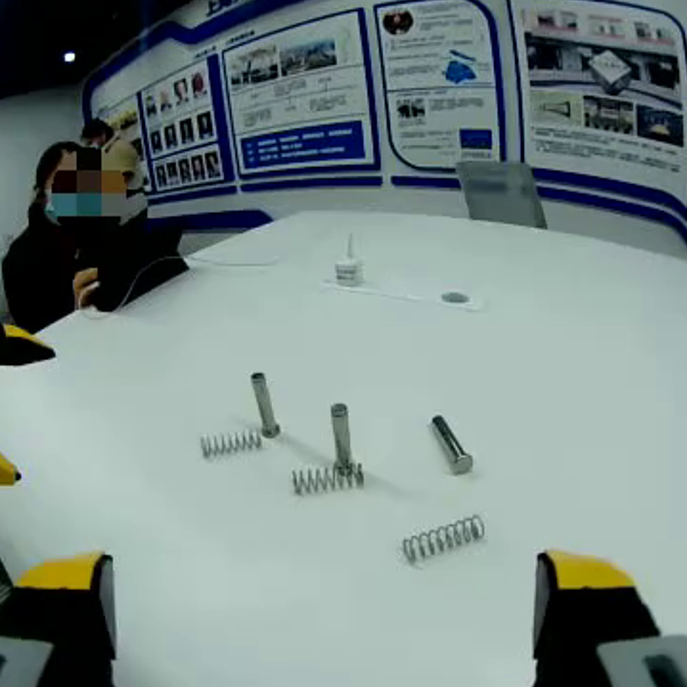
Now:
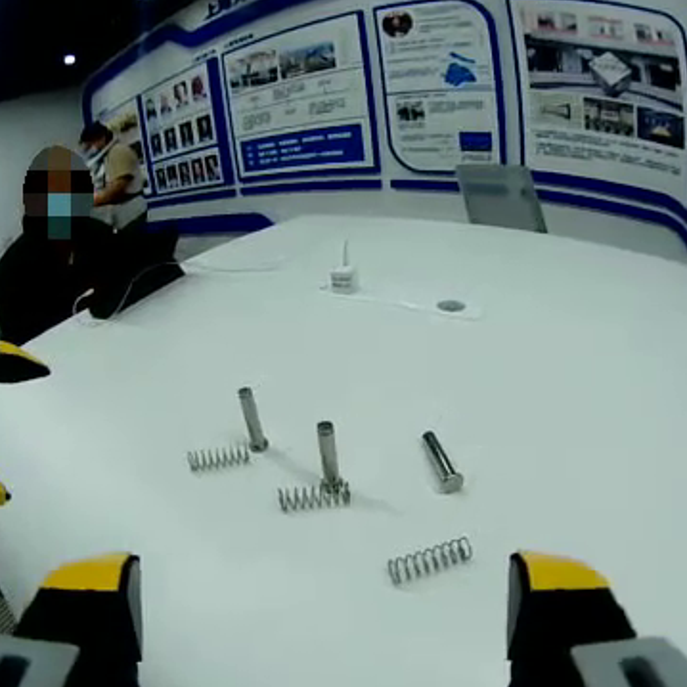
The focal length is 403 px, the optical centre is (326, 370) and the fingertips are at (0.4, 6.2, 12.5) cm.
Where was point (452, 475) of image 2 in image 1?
[462, 456]
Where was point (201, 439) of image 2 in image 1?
[213, 424]
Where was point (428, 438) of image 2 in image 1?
[437, 421]
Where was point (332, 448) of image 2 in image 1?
[345, 431]
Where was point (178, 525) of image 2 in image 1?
[186, 510]
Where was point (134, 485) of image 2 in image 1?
[144, 470]
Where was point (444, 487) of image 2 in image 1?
[455, 468]
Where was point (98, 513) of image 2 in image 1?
[103, 500]
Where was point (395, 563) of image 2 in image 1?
[409, 542]
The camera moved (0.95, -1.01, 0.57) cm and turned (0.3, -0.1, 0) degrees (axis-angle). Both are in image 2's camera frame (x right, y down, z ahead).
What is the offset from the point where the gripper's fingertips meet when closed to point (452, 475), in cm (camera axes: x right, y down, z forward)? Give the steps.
Match in image 1: (462, 456)
Lens distortion: small
With the camera's turn undone = (462, 456) rotated by (-0.3, 0.1, 0) degrees = (463, 458)
Shift in y = 458 - 475 = -17 px
Pixels from centre = 458 - 370 = 88 px
Depth = (focal length * move down - pixels from centre * move ahead) / shift = (403 * (-1.01) - 88 * 0.57) / (-17) = (-407.03 - 50.16) / (-17) = -457.19 / (-17) = 26.9 cm
Right of the camera ≈ 8.9 cm
Down from the camera ≈ 7.5 cm
From the fingertips = (right, down, depth) - fingertips = (8.9, 7.5, 26.9) - (0.4, 6.2, 12.5) = (8.5, 1.3, 14.4) cm
Between the fingers? no
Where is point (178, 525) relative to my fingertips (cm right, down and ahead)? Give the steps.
Match in image 1: (186, 510)
Lens distortion: too large to triangulate
Depth ≈ 27.0 cm
Right of the camera ≈ -11.0 cm
Down from the camera ≈ 11.6 cm
From the fingertips = (right, down, depth) - fingertips = (-11.0, 11.6, 27.0) - (0.4, 6.2, 12.5) = (-11.4, 5.4, 14.5) cm
Between the fingers? no
